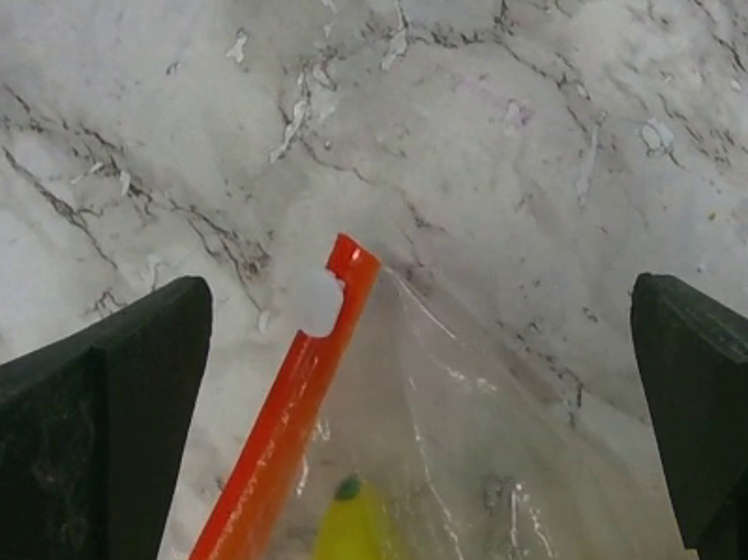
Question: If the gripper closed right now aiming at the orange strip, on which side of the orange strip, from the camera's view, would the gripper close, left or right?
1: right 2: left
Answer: 1

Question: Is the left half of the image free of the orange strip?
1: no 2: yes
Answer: 1

